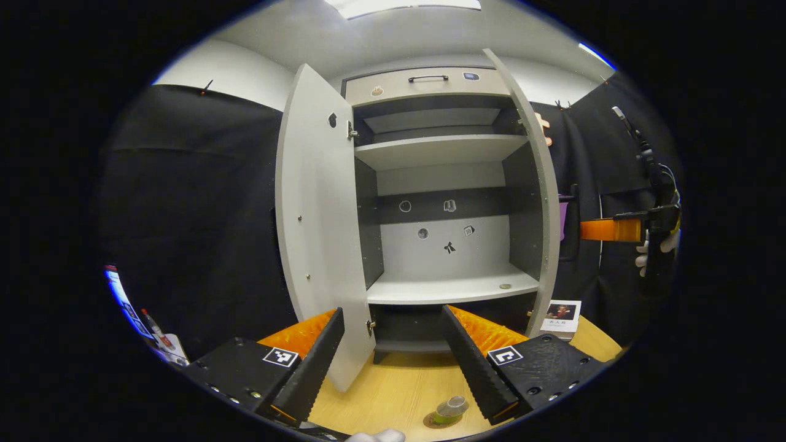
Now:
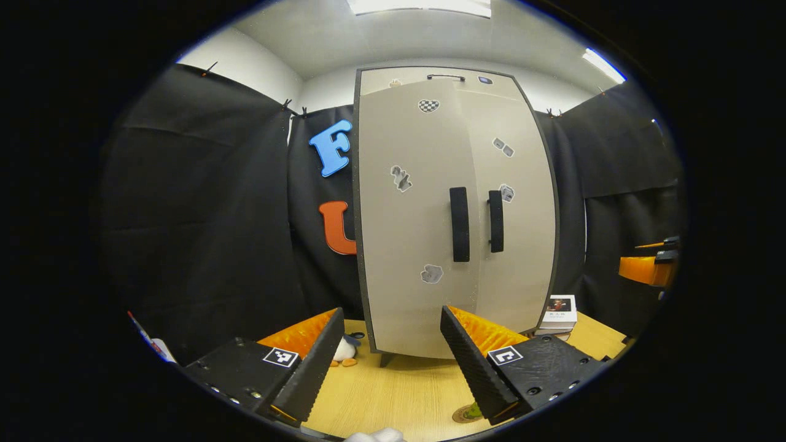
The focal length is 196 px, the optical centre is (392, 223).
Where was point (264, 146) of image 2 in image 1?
[273, 156]
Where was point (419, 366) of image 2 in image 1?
[411, 367]
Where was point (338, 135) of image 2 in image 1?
hidden
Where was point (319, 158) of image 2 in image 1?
hidden
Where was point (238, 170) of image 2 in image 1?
[249, 180]
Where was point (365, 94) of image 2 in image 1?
[350, 104]
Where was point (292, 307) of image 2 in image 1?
hidden
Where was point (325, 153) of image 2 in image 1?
hidden
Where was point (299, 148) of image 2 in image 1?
hidden
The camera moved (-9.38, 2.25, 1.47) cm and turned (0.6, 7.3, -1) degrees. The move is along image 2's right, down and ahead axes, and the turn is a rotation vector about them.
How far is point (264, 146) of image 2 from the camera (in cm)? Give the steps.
In image 1: (273, 156)
Lens distortion: too large to triangulate
Depth by eye: about 73.7 cm
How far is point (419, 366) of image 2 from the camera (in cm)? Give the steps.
In image 1: (411, 367)
Lens distortion: too large to triangulate
Depth by eye: about 45.8 cm
